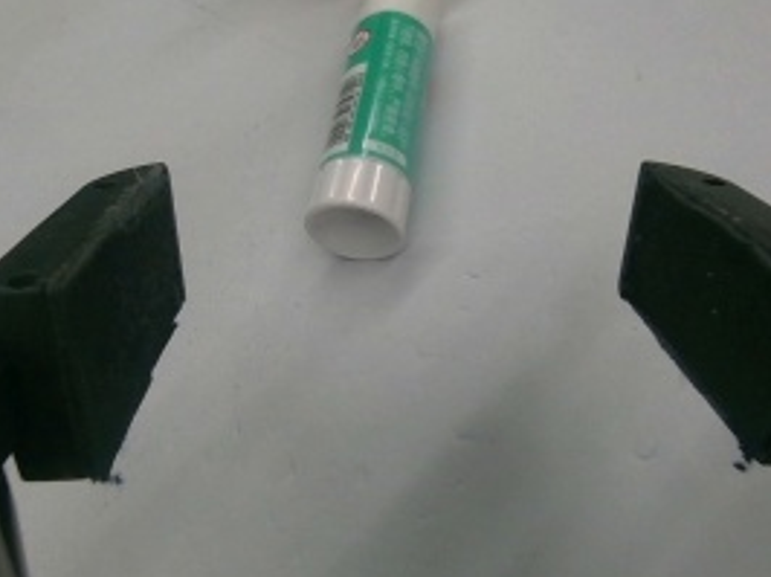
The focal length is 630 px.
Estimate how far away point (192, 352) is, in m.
0.166
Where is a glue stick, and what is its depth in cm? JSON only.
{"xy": [369, 163], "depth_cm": 15.5}
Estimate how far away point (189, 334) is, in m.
0.169
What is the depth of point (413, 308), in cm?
15.6
